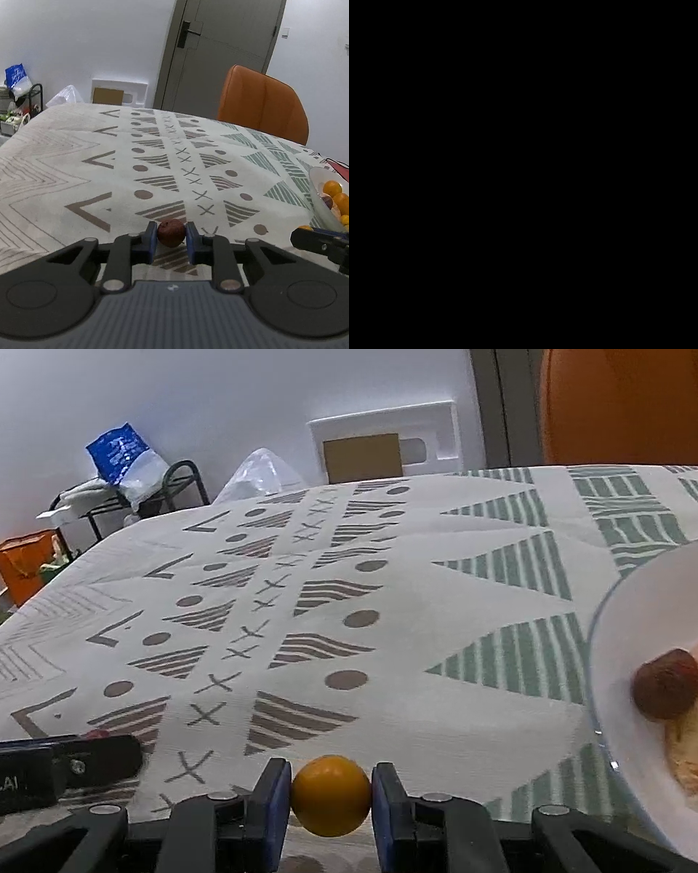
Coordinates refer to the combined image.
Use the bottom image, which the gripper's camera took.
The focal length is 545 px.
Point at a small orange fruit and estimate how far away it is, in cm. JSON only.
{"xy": [330, 795], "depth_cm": 12.1}
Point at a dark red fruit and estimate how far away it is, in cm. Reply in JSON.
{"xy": [666, 684], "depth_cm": 15.4}
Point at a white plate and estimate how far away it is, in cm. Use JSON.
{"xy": [677, 591], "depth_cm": 19.2}
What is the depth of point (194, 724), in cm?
23.6
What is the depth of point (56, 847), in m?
0.08
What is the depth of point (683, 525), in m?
0.28
